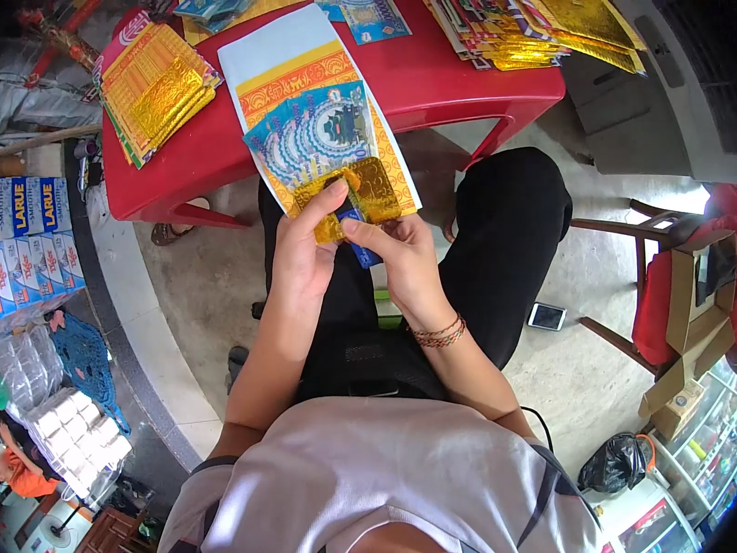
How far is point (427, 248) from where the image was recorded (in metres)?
0.27

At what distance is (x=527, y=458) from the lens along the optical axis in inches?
6.69

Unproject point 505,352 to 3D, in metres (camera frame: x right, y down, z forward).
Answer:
(0.199, 0.108, 0.366)

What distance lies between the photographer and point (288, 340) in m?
0.28

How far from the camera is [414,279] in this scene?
255mm

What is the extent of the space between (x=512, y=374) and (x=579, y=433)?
66.4 centimetres

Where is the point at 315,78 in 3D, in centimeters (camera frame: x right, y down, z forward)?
(-5.0, -20.1, 23.4)

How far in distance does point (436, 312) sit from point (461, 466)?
0.15 m

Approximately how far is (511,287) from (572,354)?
2.870 feet

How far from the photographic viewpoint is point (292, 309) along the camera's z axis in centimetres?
27.2

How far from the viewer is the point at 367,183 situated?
0.26 m

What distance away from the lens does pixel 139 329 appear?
0.84 meters

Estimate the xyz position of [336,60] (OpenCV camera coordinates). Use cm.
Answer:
(-3.0, -22.3, 22.9)

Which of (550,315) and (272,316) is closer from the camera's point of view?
(272,316)

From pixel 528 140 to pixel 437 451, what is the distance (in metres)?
0.83

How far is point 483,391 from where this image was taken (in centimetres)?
29.9

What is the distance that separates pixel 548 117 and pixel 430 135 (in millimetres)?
431

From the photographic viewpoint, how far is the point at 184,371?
2.910ft

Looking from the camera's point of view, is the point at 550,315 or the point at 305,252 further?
the point at 550,315

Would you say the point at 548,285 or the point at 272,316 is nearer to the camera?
the point at 272,316

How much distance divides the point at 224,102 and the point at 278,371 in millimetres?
306
